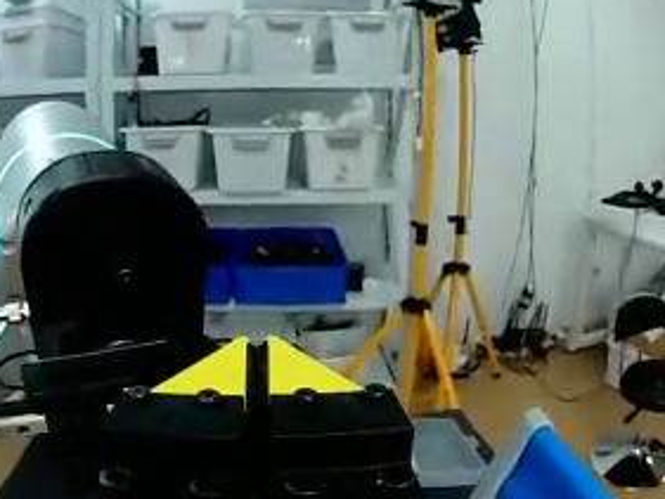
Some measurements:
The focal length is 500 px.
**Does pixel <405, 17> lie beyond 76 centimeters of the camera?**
Yes

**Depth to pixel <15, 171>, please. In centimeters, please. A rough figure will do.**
26

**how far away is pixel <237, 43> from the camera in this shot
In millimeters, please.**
1712

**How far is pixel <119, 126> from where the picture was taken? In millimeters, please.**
1735

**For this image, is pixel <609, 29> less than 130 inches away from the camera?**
Yes

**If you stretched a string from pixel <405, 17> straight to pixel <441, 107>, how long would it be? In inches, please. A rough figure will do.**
27

